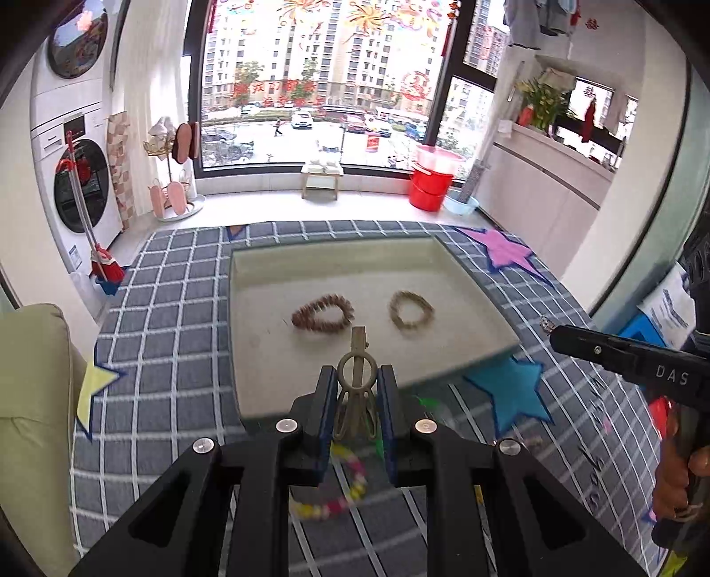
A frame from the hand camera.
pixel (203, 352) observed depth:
0.232 meters
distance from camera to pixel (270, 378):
0.224 meters
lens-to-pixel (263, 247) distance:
0.312 meters
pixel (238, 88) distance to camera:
1.268 meters
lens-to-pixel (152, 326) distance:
0.236 meters
